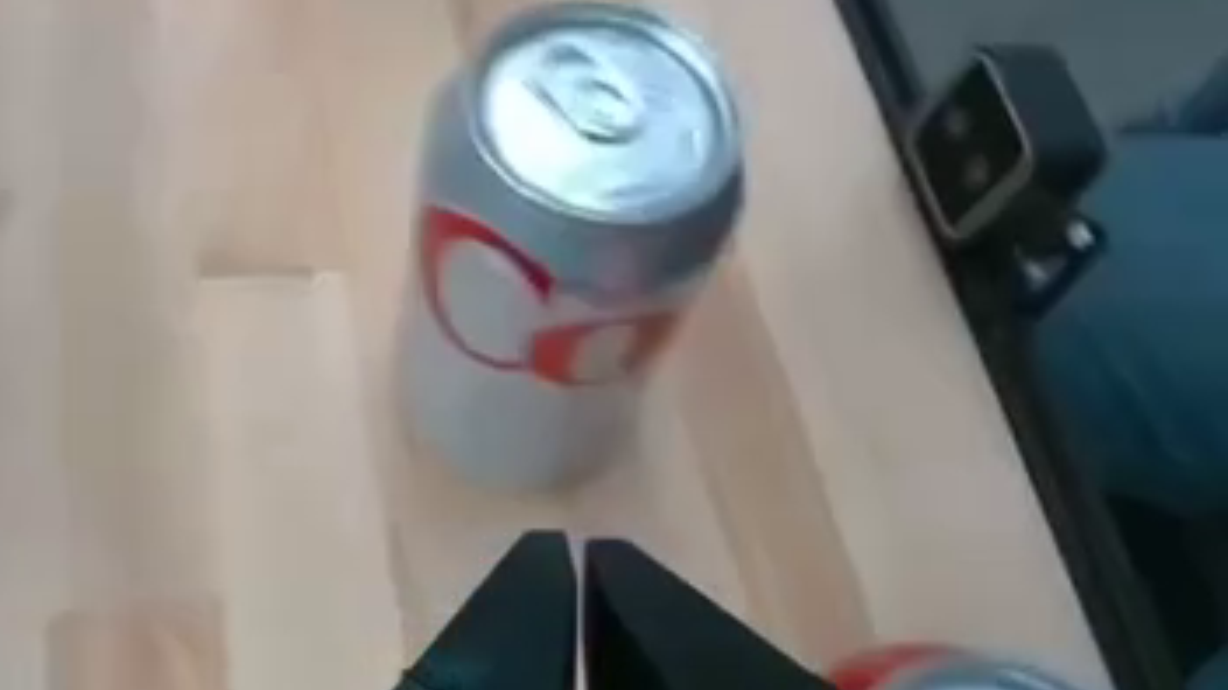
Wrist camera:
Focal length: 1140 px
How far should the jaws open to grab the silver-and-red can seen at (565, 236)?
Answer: Somewhere near 6.0 centimetres.
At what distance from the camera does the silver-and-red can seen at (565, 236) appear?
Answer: The silver-and-red can seen at (565, 236) sits about 20.6 centimetres away.
